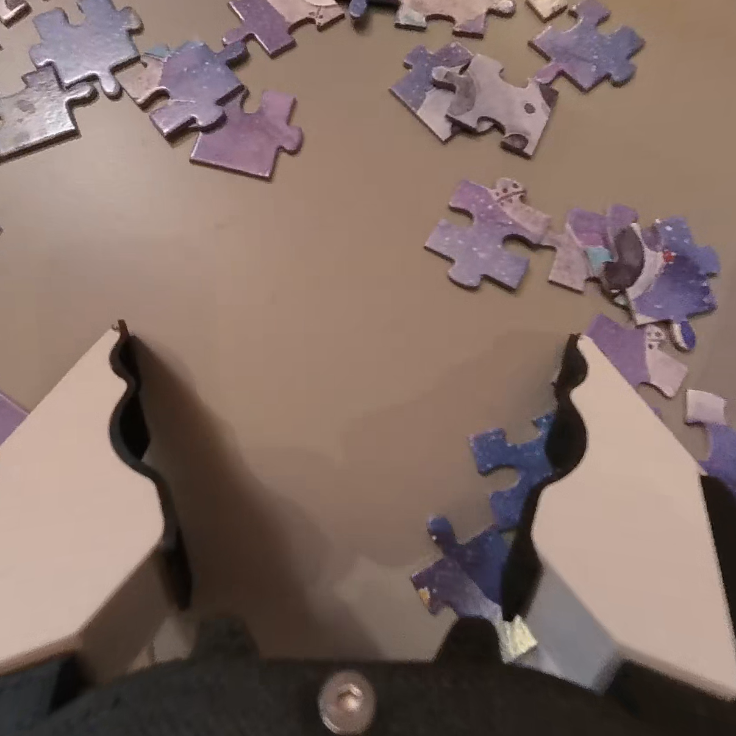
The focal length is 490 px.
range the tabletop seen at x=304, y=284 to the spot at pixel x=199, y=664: 11.3 cm
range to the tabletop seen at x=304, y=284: 15.0 cm
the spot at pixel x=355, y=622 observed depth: 13.1 cm
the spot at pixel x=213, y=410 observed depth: 14.1 cm
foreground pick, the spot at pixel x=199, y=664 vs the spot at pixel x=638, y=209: the spot at pixel x=199, y=664
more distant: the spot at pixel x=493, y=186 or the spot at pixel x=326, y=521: the spot at pixel x=493, y=186
